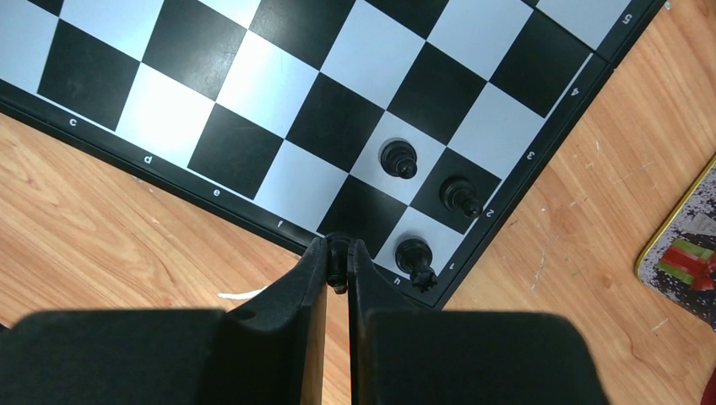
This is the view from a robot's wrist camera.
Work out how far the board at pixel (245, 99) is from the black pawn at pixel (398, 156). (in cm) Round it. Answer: 7 centimetres.
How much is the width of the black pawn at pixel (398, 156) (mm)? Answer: 15 millimetres.
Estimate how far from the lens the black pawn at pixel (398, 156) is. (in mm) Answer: 154 millimetres.
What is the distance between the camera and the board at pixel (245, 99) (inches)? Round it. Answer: 6 inches.
